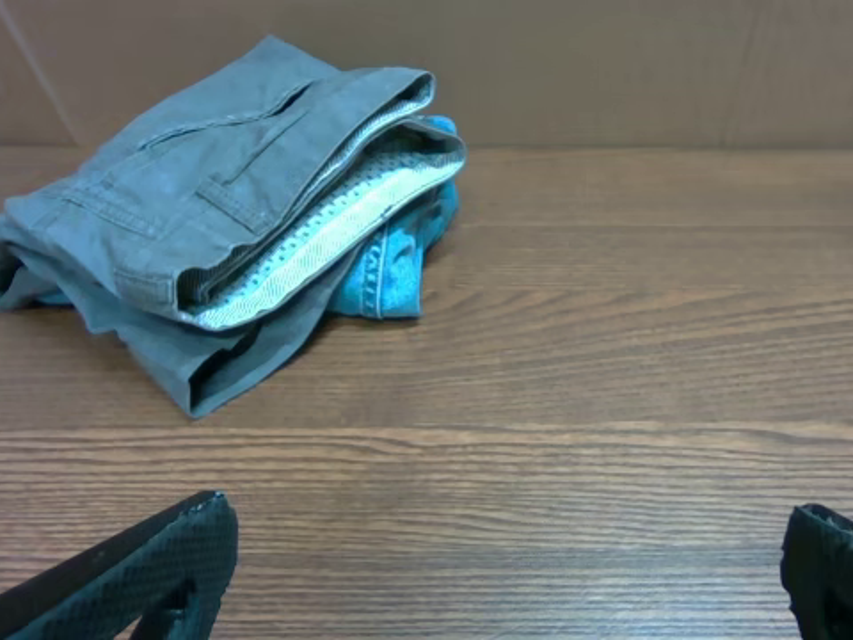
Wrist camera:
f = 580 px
fingertip-to-blue fabric at [379, 290] distance: 280 millimetres
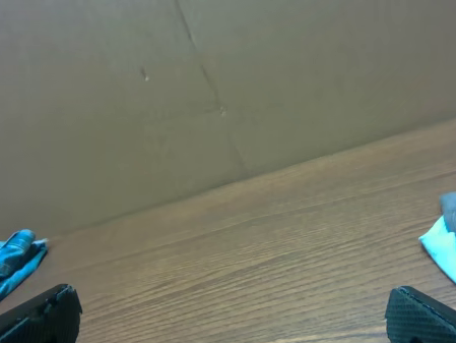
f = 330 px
fingertip-to-light blue garment at [451, 258] distance: 290 millimetres
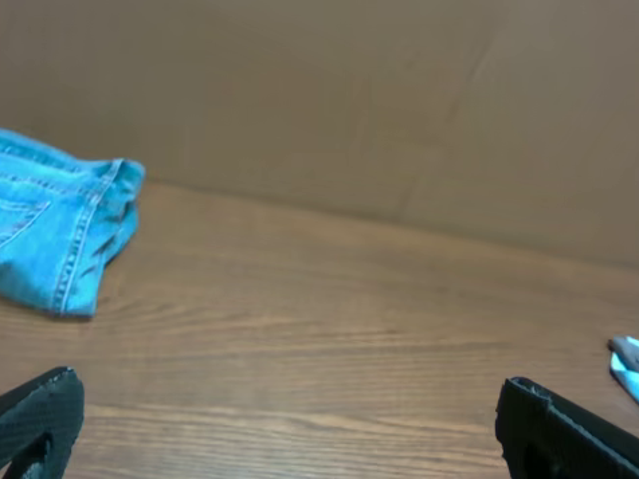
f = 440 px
fingertip-to-blue fabric at [6, 216] distance: 433 millimetres
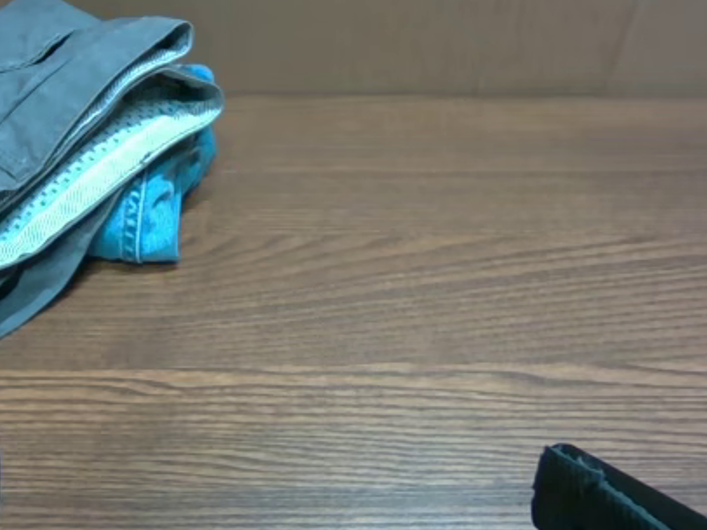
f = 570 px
fingertip-to-blue fabric at [138, 236] distance: 285 millimetres
